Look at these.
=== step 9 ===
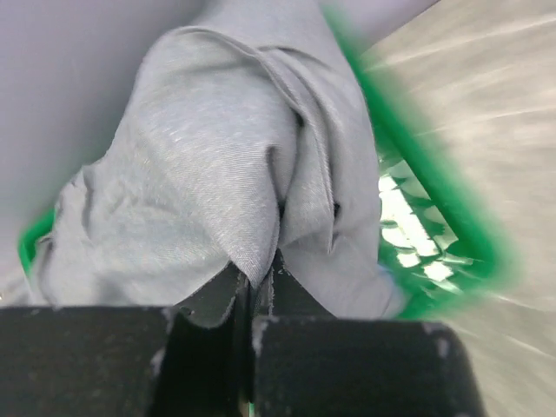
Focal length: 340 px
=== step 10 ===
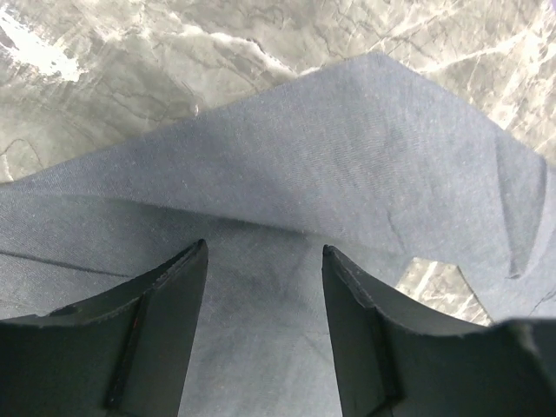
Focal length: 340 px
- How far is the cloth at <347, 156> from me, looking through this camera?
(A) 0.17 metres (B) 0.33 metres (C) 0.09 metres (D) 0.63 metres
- A
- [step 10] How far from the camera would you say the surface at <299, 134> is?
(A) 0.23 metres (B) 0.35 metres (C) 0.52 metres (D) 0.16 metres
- D
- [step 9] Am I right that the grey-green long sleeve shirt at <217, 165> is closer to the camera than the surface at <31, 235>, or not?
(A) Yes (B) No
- A
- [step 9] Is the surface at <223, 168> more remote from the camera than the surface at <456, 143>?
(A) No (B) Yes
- A
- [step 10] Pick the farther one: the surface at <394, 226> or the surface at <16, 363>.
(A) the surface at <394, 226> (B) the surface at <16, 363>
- A
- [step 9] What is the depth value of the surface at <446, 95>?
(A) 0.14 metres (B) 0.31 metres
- B
